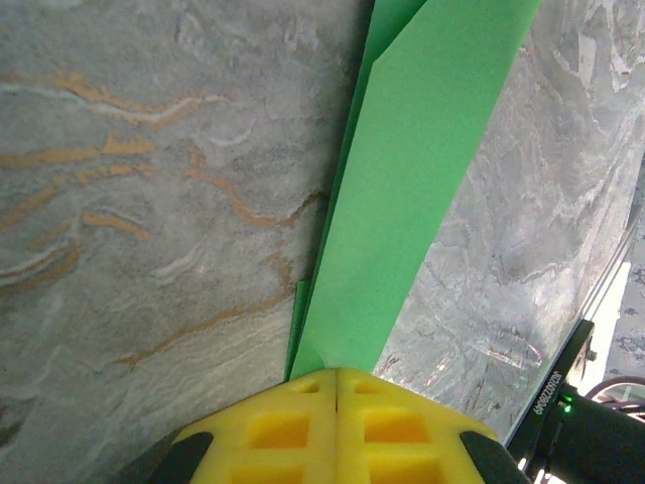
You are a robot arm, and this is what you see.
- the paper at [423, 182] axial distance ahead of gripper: 1 inch
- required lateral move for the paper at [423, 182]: right
